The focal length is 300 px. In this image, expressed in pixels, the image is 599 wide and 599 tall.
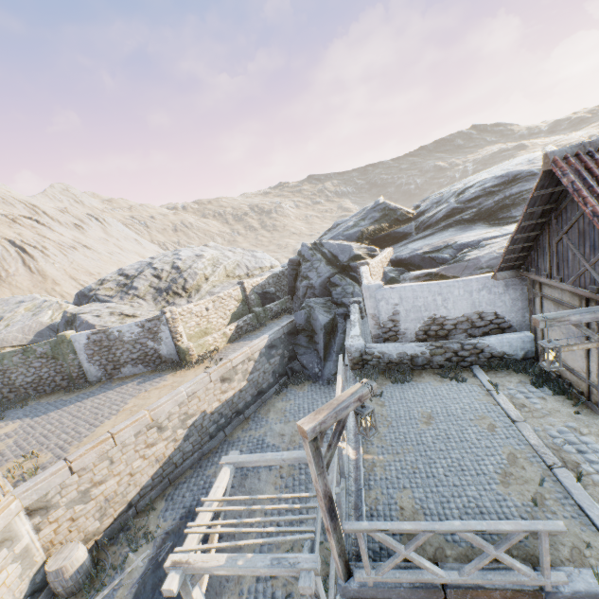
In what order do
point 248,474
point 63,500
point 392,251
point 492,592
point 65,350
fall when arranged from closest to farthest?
point 492,592, point 63,500, point 248,474, point 65,350, point 392,251

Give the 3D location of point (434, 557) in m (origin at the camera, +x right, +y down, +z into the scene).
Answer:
(2.27, 4.33, 5.06)

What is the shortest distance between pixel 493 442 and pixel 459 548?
2.81 m

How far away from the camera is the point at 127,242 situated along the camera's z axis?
75.9 meters

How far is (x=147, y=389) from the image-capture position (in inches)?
582

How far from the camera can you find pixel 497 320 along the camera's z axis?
10050 mm

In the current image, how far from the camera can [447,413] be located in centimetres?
838

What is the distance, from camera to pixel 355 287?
19.2 meters

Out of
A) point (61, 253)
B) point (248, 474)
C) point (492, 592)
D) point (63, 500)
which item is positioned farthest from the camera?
point (61, 253)

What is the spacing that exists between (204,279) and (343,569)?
23244mm

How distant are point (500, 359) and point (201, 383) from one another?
40.0 ft

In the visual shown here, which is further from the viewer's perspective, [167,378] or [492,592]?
[167,378]

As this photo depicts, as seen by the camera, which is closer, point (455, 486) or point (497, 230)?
point (455, 486)

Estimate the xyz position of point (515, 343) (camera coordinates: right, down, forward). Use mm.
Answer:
(6826, 1410, 9602)

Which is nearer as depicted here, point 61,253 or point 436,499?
point 436,499

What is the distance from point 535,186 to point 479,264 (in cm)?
679

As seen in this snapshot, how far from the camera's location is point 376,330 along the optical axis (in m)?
11.4

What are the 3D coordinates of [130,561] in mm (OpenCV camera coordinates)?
(-5526, 8558, 9815)

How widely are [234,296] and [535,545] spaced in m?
18.3

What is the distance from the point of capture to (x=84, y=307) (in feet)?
72.2

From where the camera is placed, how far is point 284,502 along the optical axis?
10680mm

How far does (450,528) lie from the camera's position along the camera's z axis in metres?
4.34

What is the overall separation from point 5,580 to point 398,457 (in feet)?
37.0
